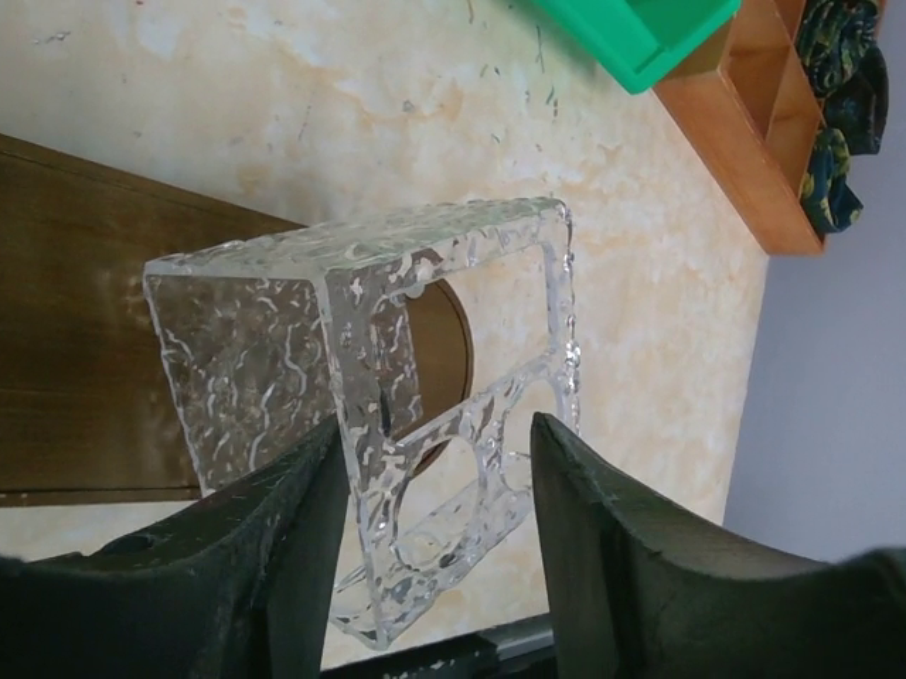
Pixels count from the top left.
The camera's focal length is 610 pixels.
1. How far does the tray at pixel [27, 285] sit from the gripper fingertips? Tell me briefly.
Measured at the fingertips, my distance to the tray at pixel [27, 285] is 123 mm.
